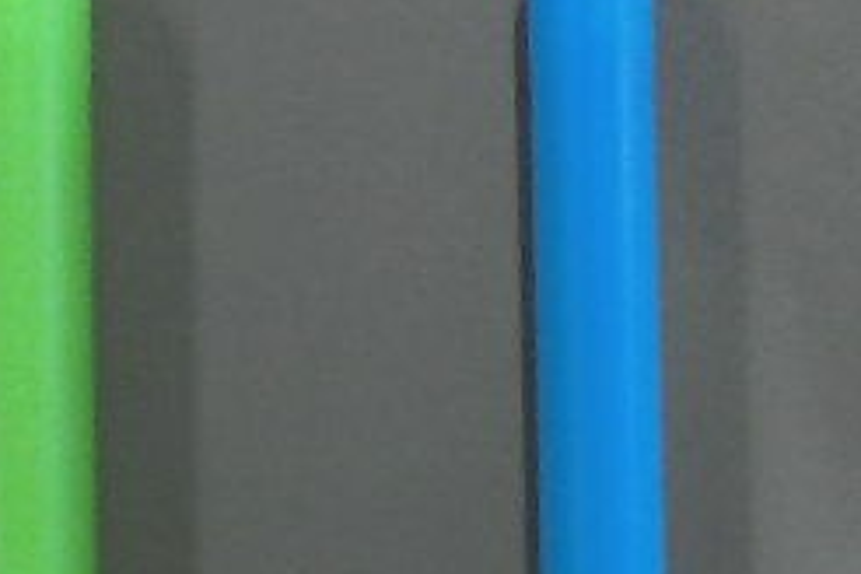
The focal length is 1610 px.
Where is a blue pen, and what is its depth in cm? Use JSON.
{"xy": [589, 15], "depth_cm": 20.0}
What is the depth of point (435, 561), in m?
0.208
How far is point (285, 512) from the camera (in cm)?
20.9
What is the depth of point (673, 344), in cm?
21.0
